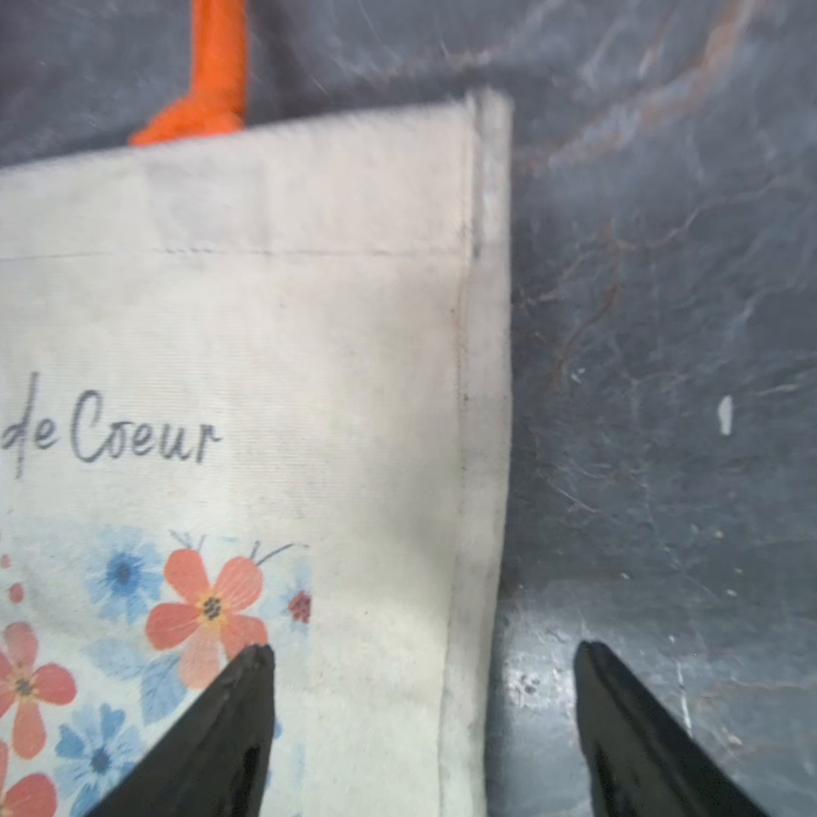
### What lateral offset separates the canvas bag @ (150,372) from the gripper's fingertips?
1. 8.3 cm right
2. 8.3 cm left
2.

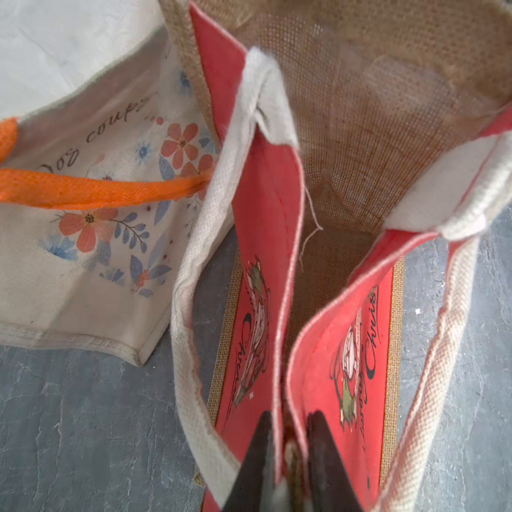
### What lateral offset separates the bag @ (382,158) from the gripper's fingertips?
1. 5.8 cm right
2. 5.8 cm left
1.

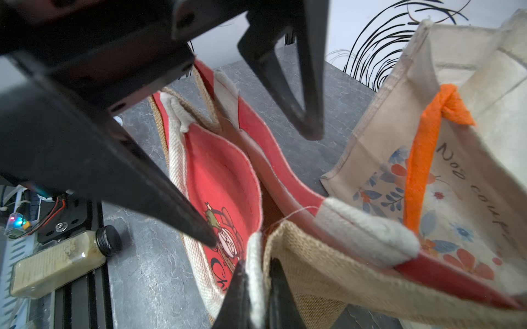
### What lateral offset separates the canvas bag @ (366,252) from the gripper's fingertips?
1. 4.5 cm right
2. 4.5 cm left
1.

